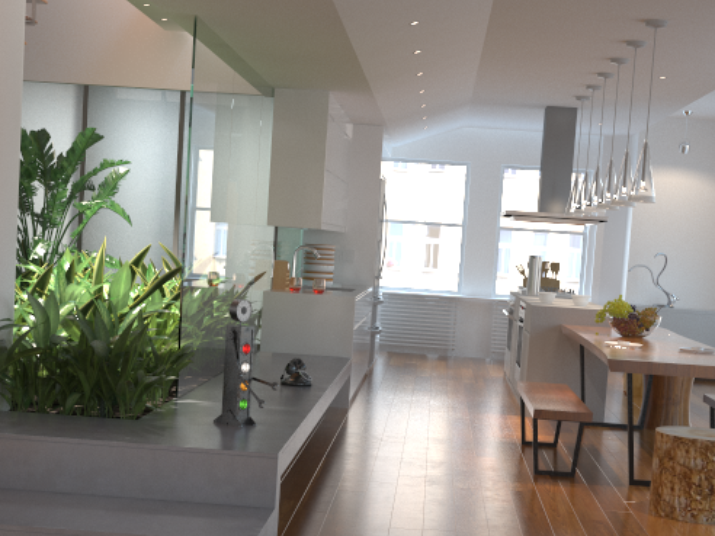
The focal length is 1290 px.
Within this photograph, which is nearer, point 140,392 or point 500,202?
point 140,392

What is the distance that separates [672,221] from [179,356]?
862 centimetres

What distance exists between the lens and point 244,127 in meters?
8.14

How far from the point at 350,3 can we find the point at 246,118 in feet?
7.63

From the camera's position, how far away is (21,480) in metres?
5.09

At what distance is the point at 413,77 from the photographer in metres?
9.06

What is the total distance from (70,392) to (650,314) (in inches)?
164

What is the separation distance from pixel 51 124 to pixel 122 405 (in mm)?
4710

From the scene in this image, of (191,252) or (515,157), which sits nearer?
(191,252)

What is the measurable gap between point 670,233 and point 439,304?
102 inches

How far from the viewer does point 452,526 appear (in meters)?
5.59

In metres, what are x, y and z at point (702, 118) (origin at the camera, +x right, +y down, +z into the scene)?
(3.57, -1.54, 13.45)

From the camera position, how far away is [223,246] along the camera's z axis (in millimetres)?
7579

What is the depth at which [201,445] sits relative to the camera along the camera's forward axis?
5109 mm

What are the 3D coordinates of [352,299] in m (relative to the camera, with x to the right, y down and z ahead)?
(-0.04, 0.23, 9.33)

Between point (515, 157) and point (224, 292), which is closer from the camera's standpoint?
point (224, 292)

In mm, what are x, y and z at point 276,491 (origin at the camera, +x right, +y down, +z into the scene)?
(-319, 884, 5046)

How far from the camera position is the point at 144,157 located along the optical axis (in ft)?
33.1

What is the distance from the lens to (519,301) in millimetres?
10887

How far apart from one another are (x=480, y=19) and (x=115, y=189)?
10.4 feet

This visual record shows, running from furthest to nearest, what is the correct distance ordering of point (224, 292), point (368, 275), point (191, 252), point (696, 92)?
point (368, 275), point (696, 92), point (224, 292), point (191, 252)

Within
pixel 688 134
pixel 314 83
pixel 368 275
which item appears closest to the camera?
pixel 314 83

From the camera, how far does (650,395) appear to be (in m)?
9.26
